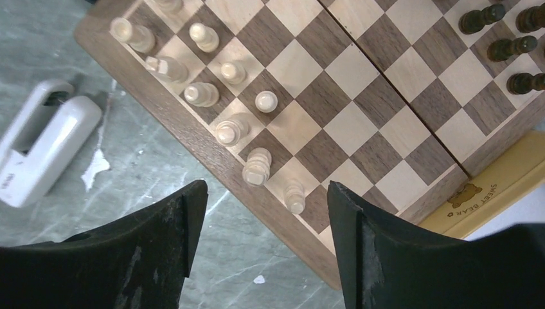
What's the approach distance from the fingertips to the checkered board at (343,133) (centimetres)? Use a full sentence.

Ignoring sideways offset, the checkered board at (343,133) is ahead of the fingertips along the approach axis by 6.6 cm.

Is the pale pawn at (133,35) at a distance of less than 19 cm from the tips of the gripper fingers? Write 1 for yes and 0 for no.

1

Which way, and how far, should the hand shift sideways to be centered on the checkered board at (343,133) (centimetres)? Use a full sentence.

To be in line with the checkered board at (343,133), the fingertips should slide 5.5 cm to the right.

